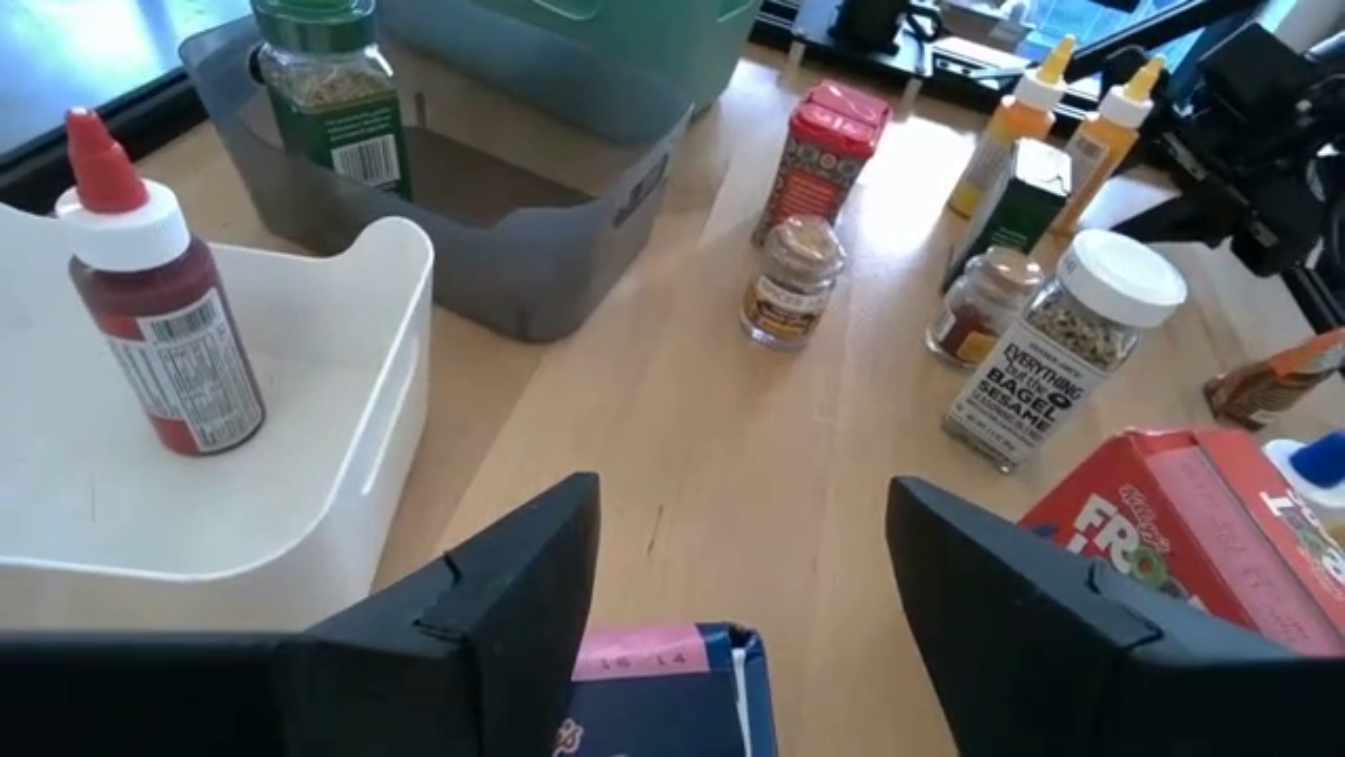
Prompt: Would it be wrong to deny that the green-lidded jar @ (324,66) is to the right of the yellow bottle @ (1100,146), from the camera's perspective?
A: yes B: no
Response: B

Prompt: If a depth image from this camera shows near things brighter, would the white-capped jar @ (1114,293) appear darker than the yellow bottle @ (1100,146)?
A: no B: yes
Response: A

Prompt: For the green-lidded jar @ (324,66) and the yellow bottle @ (1100,146) to be equally far from the camera by moving only the yellow bottle @ (1100,146), should the yellow bottle @ (1100,146) go toward the camera or away from the camera?
A: away from the camera B: toward the camera
Response: B

Prompt: When the green-lidded jar @ (324,66) and the yellow bottle @ (1100,146) are slid together sideways, which edge of the yellow bottle @ (1100,146) makes contact, right or left?
A: left B: right
Response: A

Prompt: From the camera's own point of view, is the white-capped jar @ (1114,293) toward its right or left?
A: right B: left
Response: A

